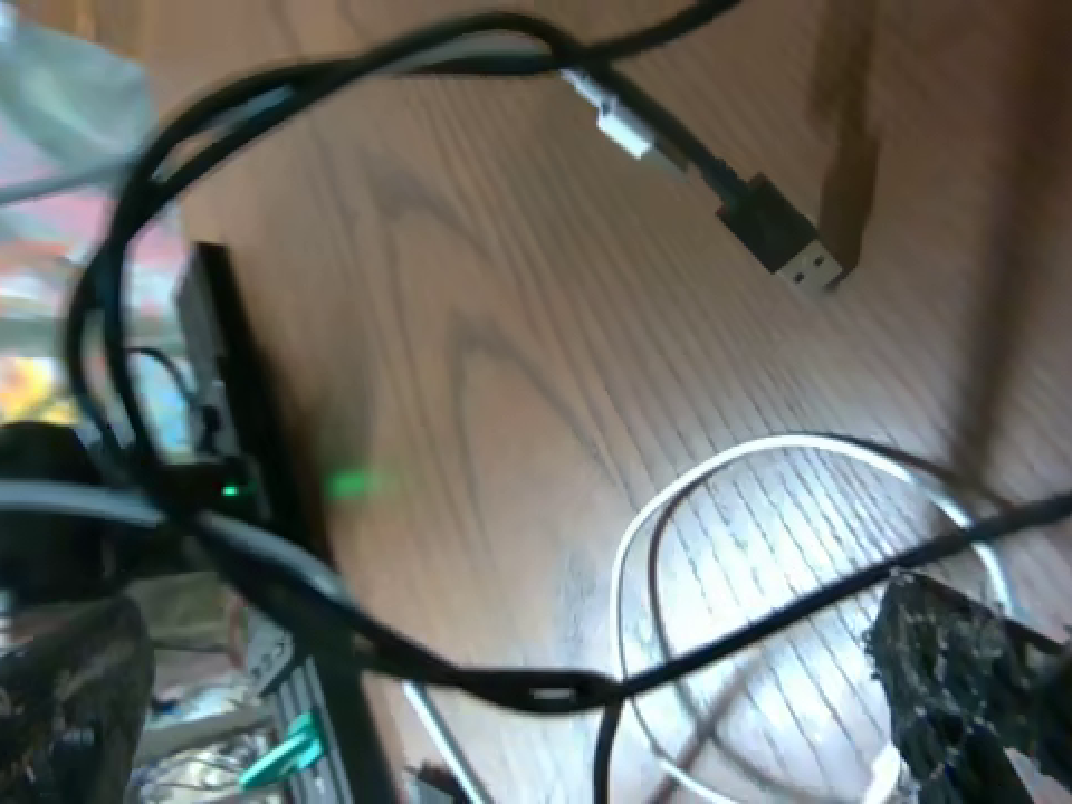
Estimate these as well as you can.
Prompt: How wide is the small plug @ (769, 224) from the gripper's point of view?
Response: 1.4 cm

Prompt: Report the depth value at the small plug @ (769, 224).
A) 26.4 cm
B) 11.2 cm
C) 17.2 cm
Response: C

